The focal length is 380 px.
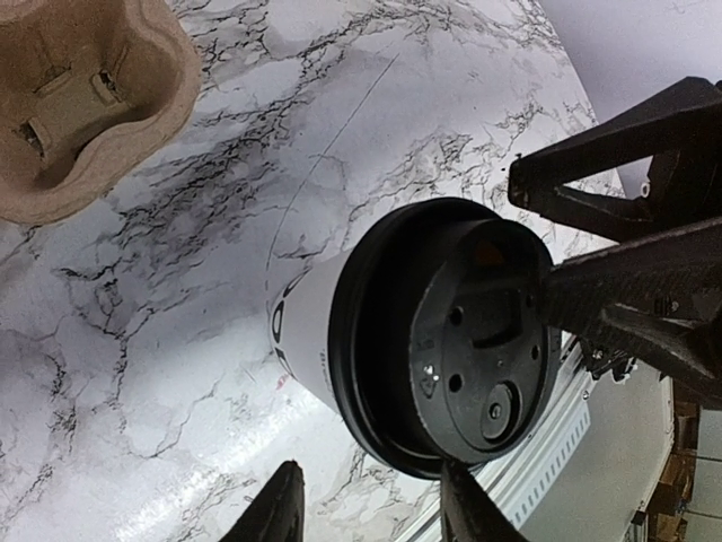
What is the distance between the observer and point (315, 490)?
0.643ft

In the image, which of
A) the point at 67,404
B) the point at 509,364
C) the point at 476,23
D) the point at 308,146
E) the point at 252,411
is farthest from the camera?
the point at 476,23

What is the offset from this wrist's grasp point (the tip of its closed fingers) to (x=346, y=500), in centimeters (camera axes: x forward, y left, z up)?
(11.3, 1.4, -8.2)

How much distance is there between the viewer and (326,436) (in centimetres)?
20.2

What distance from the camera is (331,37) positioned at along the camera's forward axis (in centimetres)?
22.1

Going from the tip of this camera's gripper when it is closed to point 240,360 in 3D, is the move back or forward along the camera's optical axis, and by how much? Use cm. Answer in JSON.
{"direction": "forward", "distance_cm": 8.9}

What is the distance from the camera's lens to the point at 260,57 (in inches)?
7.66

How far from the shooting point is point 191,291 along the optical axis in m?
0.171

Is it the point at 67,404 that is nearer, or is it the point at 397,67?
the point at 67,404

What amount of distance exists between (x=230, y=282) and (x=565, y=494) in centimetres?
40.8

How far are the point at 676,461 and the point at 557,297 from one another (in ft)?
12.528

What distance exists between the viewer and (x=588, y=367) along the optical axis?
14.27 inches

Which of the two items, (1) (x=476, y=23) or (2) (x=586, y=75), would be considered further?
(2) (x=586, y=75)

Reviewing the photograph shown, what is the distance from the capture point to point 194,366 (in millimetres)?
169

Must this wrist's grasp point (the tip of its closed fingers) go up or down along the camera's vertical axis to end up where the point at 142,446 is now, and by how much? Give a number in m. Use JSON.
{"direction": "down", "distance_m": 0.029}

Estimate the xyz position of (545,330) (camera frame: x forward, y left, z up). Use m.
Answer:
(0.115, -0.058, -0.017)

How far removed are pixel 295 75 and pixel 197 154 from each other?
0.079 metres

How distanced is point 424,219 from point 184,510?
18.4 cm

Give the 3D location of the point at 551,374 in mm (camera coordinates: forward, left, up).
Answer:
(116, -61, -32)

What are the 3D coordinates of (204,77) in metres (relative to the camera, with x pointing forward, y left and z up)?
(0.177, 0.090, 0.111)

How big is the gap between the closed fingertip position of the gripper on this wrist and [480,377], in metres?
0.040

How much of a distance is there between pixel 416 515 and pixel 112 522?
0.195 meters

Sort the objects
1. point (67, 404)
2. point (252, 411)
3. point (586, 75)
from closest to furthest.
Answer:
1. point (67, 404)
2. point (252, 411)
3. point (586, 75)

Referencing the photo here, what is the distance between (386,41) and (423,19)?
0.058m

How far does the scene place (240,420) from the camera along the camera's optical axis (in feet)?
0.586

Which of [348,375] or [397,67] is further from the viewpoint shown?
[397,67]

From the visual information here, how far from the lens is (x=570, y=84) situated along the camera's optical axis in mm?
400
